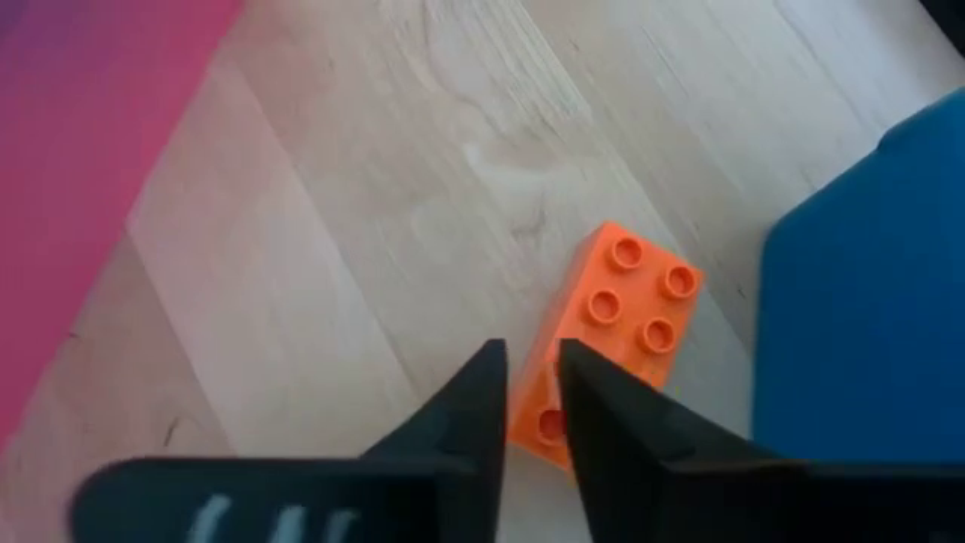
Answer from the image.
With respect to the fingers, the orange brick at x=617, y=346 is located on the right.
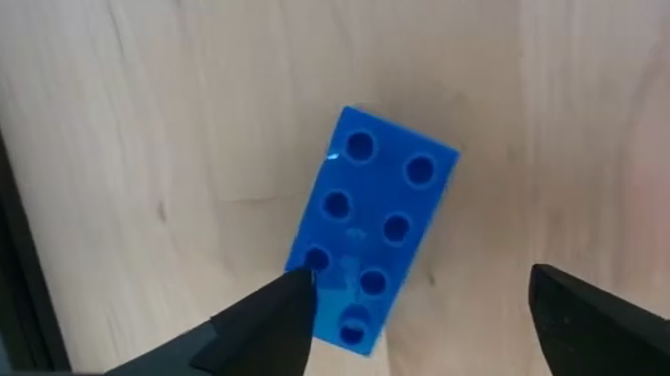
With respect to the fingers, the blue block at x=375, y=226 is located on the left.
